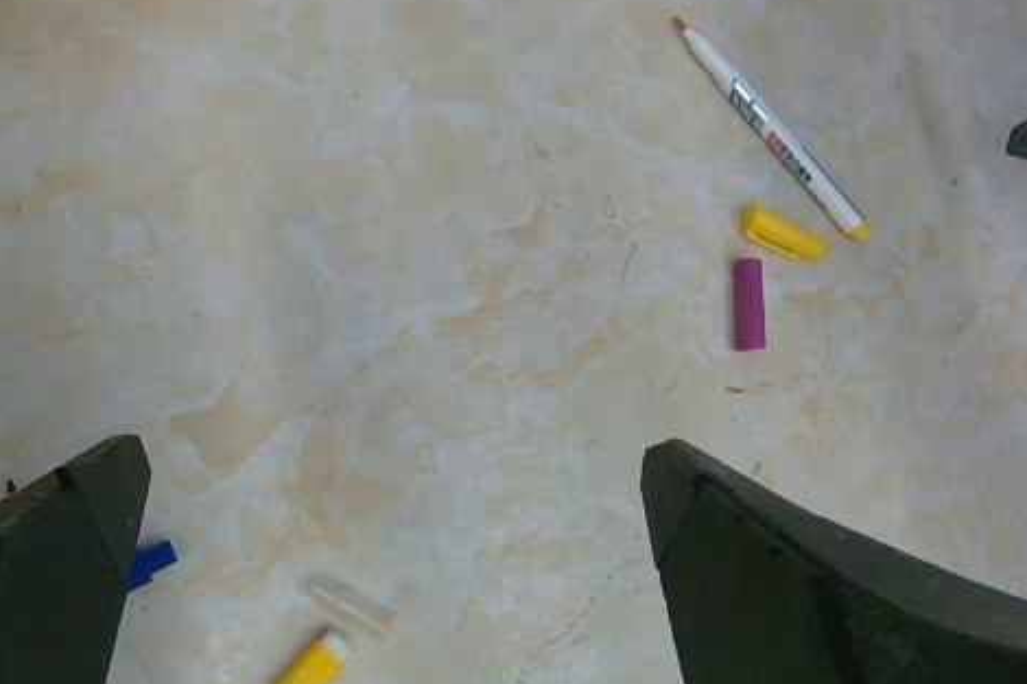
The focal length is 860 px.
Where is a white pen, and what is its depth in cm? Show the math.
Pixel: (757, 112)
Endpoints: (675, 21), (866, 238)
Size in pixels = √((866 - 675)² + (238 - 21)²) = 289 px
Physical size ≈ 13.5 cm
Distance = focal length × physical size / size in pixels = 860 × 13.5 / 289 = 40.2 cm
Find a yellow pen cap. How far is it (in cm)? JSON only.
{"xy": [776, 232], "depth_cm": 38.0}
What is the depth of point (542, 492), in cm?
34.5
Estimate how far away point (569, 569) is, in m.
0.34
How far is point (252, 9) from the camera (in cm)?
34.1
